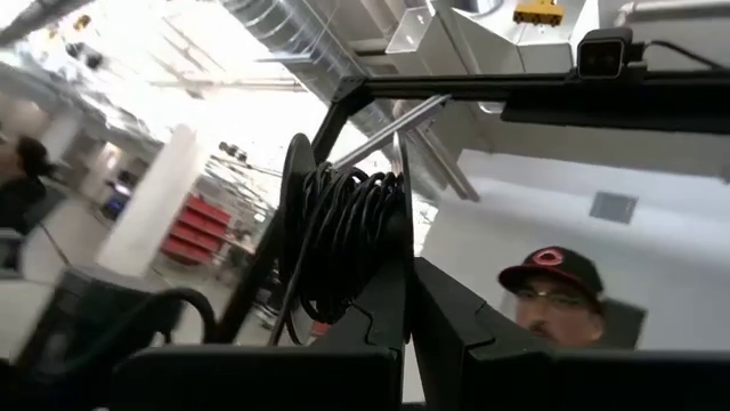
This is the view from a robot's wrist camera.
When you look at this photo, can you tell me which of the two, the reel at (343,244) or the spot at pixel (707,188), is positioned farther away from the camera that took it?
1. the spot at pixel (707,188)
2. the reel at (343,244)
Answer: 1
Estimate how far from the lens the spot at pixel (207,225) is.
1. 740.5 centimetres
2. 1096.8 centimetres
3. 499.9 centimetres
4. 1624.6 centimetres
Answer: 3
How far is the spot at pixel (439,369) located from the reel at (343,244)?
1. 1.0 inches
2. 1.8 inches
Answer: 2
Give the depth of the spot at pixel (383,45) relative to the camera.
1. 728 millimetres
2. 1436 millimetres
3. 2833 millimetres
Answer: 3
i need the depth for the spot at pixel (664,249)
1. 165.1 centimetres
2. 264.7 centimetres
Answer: 2
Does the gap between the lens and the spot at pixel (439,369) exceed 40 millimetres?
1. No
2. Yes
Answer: 2
